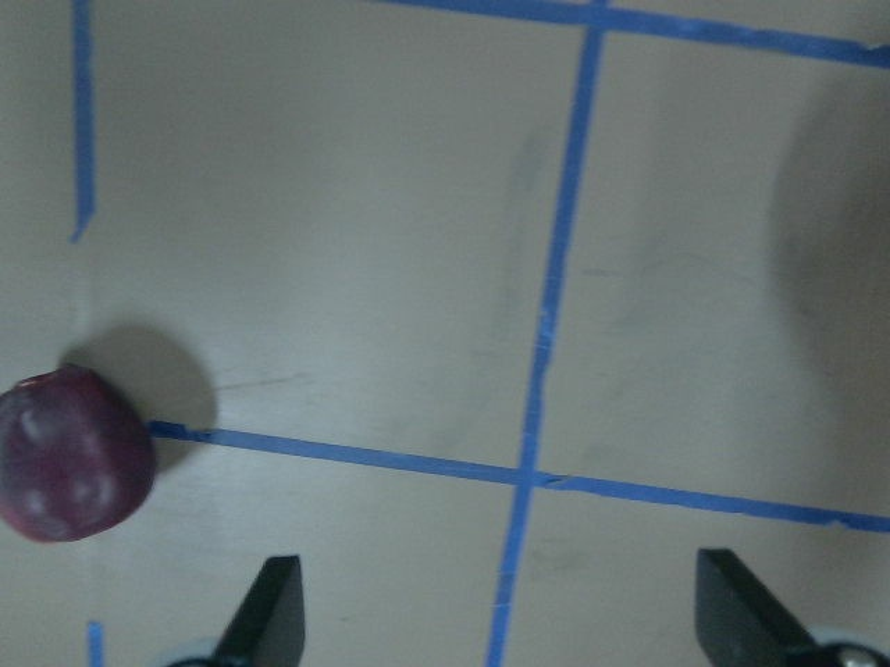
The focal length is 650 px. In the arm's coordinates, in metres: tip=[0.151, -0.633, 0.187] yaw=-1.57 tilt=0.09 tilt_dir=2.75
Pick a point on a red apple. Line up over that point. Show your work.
Red apple: pixel (78, 462)
Spot straight below the gripper: (482, 375)
Gap right in the picture ≈ -0.188 m
Gap up in the picture ≈ -0.024 m
Picture right, in the arm's axes = (cos(yaw), sin(yaw)) = (cos(-1.57), sin(-1.57)) = (0.001, -1.000)
Picture up, in the arm's axes = (-sin(yaw), cos(yaw)) = (1.000, 0.001)
Move = gap right × picture right + gap up × picture up = -0.188 × (0.001, -1.000) + (-0.024) × (1.000, 0.001) = (-0.024, 0.188) m
Target = tip + move = (0.151, -0.633) + (-0.024, 0.188) = (0.127, -0.445) m
Length of the move = √((-0.024)² + 0.188²) = 0.190 m
Lined up already (within 0.02 m)? 0.190 ≥ 0.02, so no
